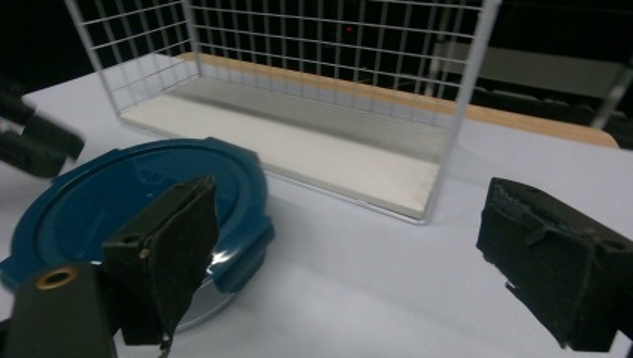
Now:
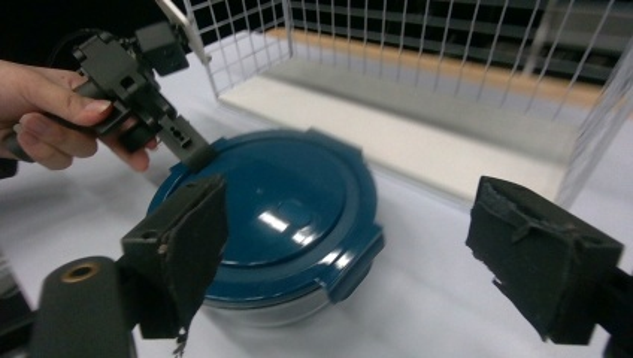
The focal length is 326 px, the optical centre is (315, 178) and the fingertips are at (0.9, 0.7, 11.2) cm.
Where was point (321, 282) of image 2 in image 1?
[211, 273]
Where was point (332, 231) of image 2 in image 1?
[222, 226]
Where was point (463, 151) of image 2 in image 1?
[357, 155]
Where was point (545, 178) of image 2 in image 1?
[424, 174]
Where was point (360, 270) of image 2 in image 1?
[250, 260]
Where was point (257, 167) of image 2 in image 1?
[149, 174]
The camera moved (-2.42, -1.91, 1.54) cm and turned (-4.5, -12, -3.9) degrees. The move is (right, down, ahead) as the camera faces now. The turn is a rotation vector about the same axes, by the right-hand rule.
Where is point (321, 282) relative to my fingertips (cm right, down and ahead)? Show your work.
Match in image 1: (211, 273)
Lens distortion: small
Corrected for the turn = (211, 273) rotated by (4.5, 12, 3.9) degrees = (279, 238)
Parallax in y = 238 − 282 = -44 px
Pixels from centre = 238 − 178 = 60 px
Depth = (focal length × move down − pixels from centre × move ahead) ÷ parallax = (326 × (-1.91) − 60 × 1.54) ÷ (-44) = (-622.66 − 92.4) ÷ (-44) = -715.06 ÷ (-44) = 16.3 cm
Right of the camera = (x − centre x) × depth ÷ focal length = (321 − 315) × 16.3 ÷ 326 = 0.3 cm
Down from the camera = (y − centre y) × depth ÷ focal length = (282 − 178) × 16.3 ÷ 326 = 5.2 cm
From the fingertips = (right, down, depth) − fingertips = (0.3, 5.2, 16.3) − (0.9, 0.7, 11.2) = (-0.6, 4.5, 5.1) cm
If I closed now, would that point be between the fingertips? no
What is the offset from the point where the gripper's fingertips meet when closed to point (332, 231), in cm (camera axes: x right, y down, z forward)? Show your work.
Match in image 1: (222, 226)
Lens distortion: small
Corrected for the turn = (222, 226) rotated by (4.5, 12, 3.9) degrees = (291, 195)
Parallax in x = 291 − 332 = -41 px
Pixels from centre = 291 − 315 = -24 px
Depth = (focal length × move right − pixels from centre × move ahead) ÷ parallax = (326 × (-2.42) − (-24) × 1.54) ÷ (-41) = (-788.92 − (-36.96)) ÷ (-41) = -751.96 ÷ (-41) = 18.3 cm
Right of the camera = (x − centre x) × depth ÷ focal length = (332 − 315) × 18.3 ÷ 326 = 1.0 cm
Down from the camera = (y − centre y) × depth ÷ focal length = (231 − 178) × 18.3 ÷ 326 = 3.0 cm
From the fingertips = (right, down, depth) − fingertips = (1.0, 3.0, 18.3) − (0.9, 0.7, 11.2) = (0.1, 2.3, 7.1) cm
If I closed now, would that point be between the fingertips? no
